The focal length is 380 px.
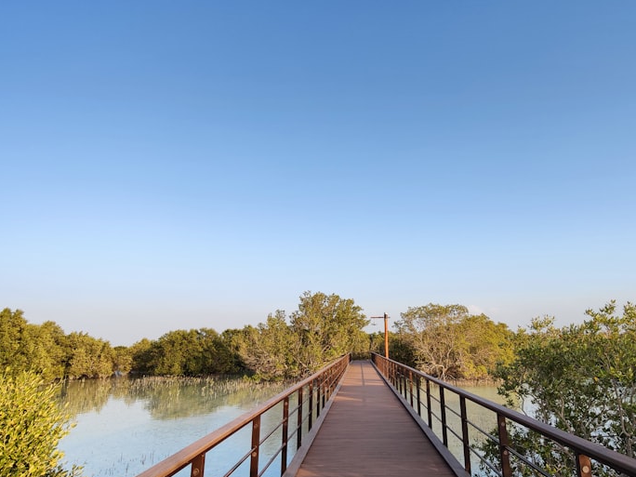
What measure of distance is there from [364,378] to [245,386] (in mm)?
17595

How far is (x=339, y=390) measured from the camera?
35.0 feet

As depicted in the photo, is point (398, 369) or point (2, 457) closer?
point (2, 457)

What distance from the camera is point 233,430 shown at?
2328 millimetres

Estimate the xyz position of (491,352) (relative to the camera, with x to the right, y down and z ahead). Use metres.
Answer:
(13.34, 8.90, 27.50)

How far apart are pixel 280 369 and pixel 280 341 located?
199 cm

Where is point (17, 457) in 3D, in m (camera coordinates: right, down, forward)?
(-3.94, 2.96, 5.42)

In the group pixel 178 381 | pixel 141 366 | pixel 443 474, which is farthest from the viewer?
pixel 141 366

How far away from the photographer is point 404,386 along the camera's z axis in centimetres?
898

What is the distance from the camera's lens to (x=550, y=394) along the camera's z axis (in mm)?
6440

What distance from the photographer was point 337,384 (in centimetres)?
1140

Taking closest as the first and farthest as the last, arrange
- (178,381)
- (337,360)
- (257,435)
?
(257,435), (337,360), (178,381)

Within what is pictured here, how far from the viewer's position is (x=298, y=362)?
27748 mm

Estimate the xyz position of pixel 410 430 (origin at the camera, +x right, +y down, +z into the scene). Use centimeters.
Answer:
(140, 290, 545)

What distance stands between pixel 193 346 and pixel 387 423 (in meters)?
39.6

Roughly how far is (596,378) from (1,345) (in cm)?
3650

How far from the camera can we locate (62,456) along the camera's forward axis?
569 centimetres

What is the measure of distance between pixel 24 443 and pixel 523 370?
8188mm

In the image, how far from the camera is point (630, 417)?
5.36 meters

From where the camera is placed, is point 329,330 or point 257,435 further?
point 329,330

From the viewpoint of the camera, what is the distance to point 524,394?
268 inches

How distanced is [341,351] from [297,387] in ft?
84.1

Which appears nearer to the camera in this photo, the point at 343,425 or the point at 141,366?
the point at 343,425
